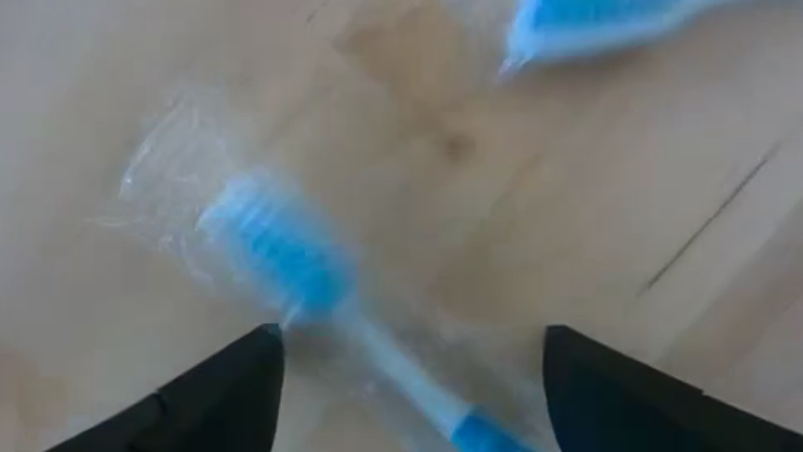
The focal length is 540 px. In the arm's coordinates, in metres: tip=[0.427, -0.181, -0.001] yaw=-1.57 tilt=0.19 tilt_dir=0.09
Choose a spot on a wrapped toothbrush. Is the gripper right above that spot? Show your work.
Wrapped toothbrush: at (324, 310)
Where the gripper would land: (411, 348)
Offset right in the image: about -0.016 m
Offset up in the image: about 0.013 m
Image right, in the arm's axes = (cos(yaw), sin(yaw)) = (cos(-1.57), sin(-1.57)) = (0.001, -1.000)
Image up, in the arm's axes = (-sin(yaw), cos(yaw)) = (1.000, 0.001)
Move = offset right * image right + offset up * image up = -0.016 * (0.001, -1.000) + 0.013 * (1.000, 0.001) = (0.013, 0.016) m
Target = tip + move = (0.427, -0.181) + (0.013, 0.016) = (0.440, -0.165) m
Distance to move = sqrt(0.013^2 + 0.016^2) = 0.021 m
Lined up (within 0.02 m)? 0.021 >= 0.02, so no
